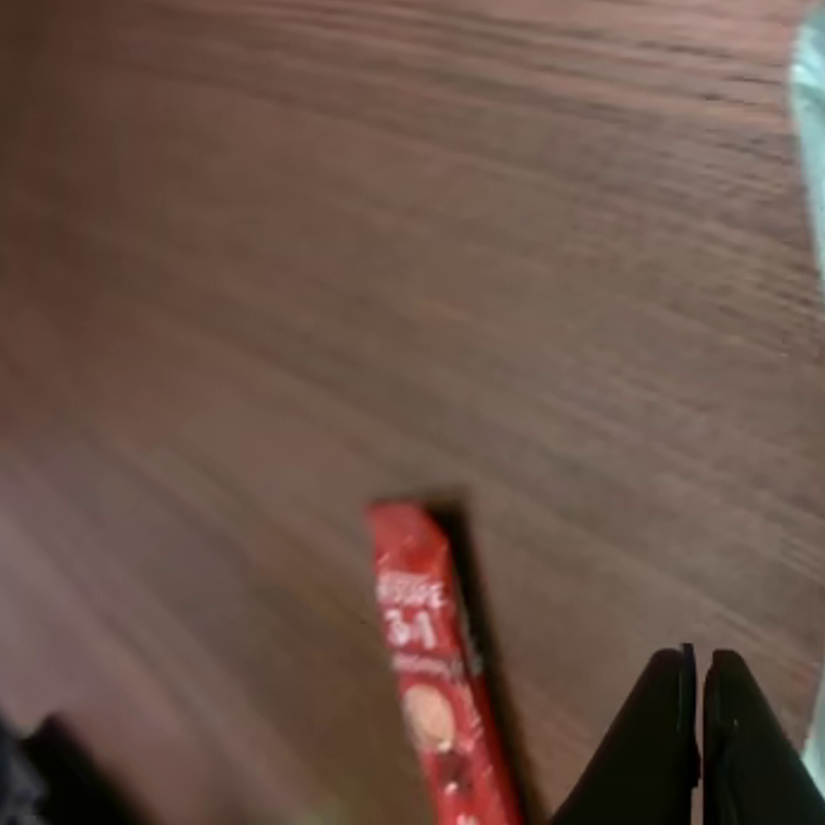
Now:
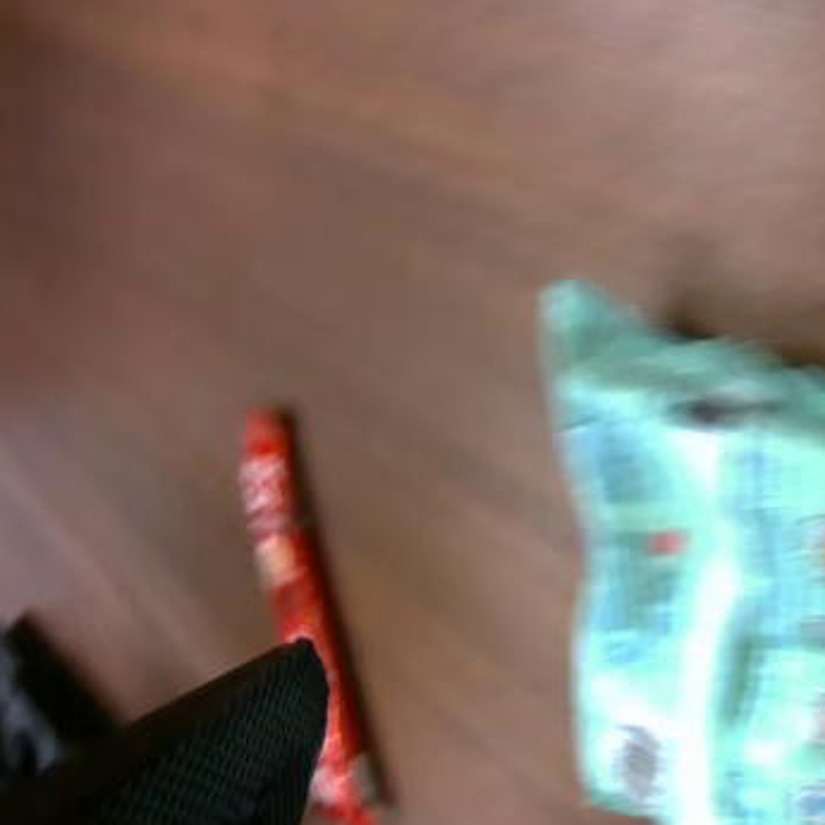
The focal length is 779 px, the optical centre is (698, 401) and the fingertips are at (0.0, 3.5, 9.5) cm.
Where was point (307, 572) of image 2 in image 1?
[482, 736]
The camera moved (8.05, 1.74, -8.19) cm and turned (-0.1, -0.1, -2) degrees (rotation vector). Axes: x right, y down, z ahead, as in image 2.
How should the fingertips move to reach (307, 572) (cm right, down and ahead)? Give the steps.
In image 1: (482, 736)
Lens distortion: small
With the camera's turn undone = (482, 736) rotated by (0.1, 0.1, 2) degrees = (472, 727)
Parallax in x = 472 − 307 = 165 px
Pixels from centre = 472 − 698 = -226 px
Depth = (focal length × move right − pixels from centre × move ahead) ÷ parallax = (779 × 8.05 − (-226) × (-8.19)) ÷ 165 = (6270.95 − 1850.94) ÷ 165 = 4420.01 ÷ 165 = 26.8 cm
Right of the camera = (x − centre x) × depth ÷ focal length = (307 − 698) × 26.8 ÷ 779 = -13.5 cm
Down from the camera = (y − centre y) × depth ÷ focal length = (572 − 401) × 26.8 ÷ 779 = 5.9 cm
Offset = (right, down, depth) − fingertips = (-13.5, 5.9, 26.8) − (0.0, 3.5, 9.5) = (-13.5, 2.4, 17.3) cm
Between the fingers? no
